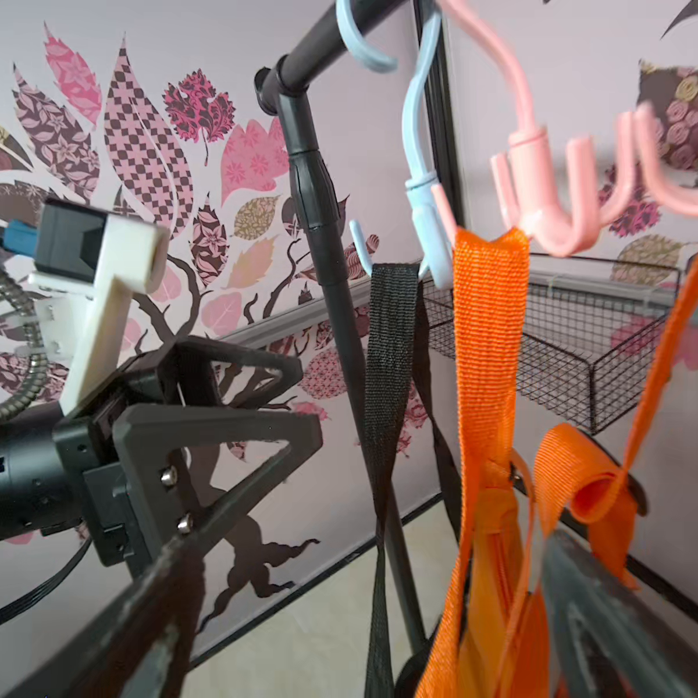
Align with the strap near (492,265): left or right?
Right
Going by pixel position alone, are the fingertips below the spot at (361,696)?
No
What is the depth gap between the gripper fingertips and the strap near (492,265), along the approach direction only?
2.6 in
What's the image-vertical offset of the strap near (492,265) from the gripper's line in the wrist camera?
1.9 in up
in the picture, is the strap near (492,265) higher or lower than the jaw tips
Higher
